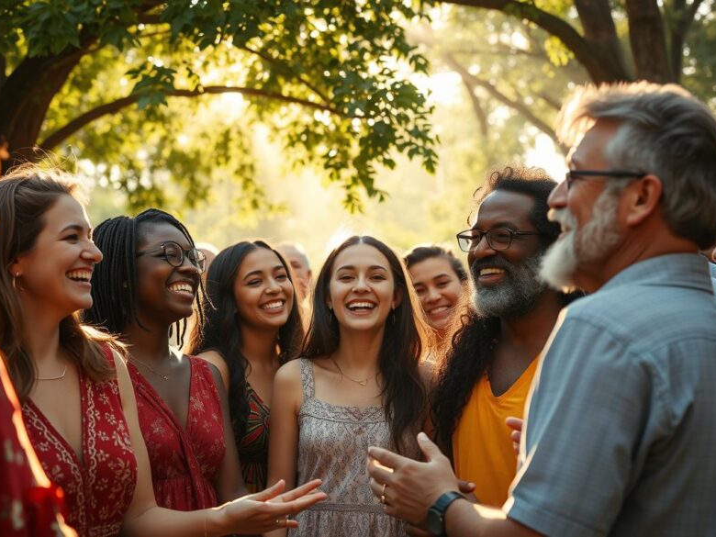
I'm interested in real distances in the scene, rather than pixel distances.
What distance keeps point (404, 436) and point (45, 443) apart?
185cm

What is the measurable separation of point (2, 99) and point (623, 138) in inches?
317

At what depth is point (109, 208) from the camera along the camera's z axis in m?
63.5

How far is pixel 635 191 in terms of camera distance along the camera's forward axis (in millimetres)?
2711

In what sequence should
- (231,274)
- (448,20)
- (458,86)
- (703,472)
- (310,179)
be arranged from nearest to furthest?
(703,472)
(231,274)
(448,20)
(458,86)
(310,179)

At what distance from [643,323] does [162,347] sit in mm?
3110

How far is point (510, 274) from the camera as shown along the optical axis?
4436 millimetres

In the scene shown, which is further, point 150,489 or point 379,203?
point 379,203

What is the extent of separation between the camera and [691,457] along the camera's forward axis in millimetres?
2483

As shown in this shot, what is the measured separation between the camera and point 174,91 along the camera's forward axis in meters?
9.61

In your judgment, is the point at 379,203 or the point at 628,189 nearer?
the point at 628,189

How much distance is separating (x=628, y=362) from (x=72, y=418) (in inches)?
85.7

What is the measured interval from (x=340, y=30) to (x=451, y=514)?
7.63 m

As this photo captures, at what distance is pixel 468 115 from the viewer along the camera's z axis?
36031mm

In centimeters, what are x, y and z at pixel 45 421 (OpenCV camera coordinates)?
(-117, 57, 358)

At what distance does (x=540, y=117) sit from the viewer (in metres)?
26.6

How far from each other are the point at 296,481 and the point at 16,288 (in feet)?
5.79

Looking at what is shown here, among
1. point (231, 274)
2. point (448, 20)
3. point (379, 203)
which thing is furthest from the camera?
point (448, 20)

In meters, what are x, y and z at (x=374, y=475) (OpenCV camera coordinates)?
(0.06, 0.69, 3.22)

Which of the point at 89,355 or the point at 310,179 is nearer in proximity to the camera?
the point at 89,355

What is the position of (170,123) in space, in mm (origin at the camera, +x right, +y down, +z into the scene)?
(-2910, -2248, 14905)

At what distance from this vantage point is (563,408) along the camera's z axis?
246 cm

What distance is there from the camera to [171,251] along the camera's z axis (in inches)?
202
